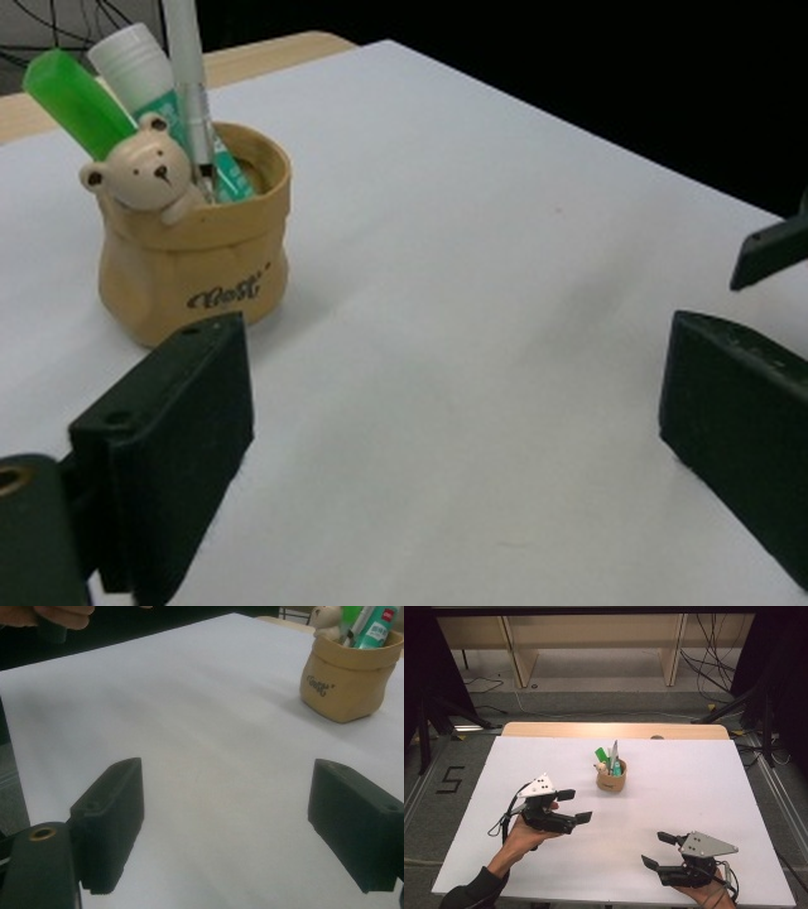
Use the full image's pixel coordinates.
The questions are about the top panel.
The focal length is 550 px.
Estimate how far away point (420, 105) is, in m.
0.498
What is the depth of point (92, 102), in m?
0.192
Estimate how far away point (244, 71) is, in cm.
52.2
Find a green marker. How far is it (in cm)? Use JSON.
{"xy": [77, 102], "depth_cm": 18.7}
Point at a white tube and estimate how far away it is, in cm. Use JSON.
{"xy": [137, 64], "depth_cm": 20.9}
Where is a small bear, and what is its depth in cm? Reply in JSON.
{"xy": [148, 173], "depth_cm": 18.3}
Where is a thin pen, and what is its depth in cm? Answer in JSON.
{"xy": [185, 77], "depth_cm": 20.1}
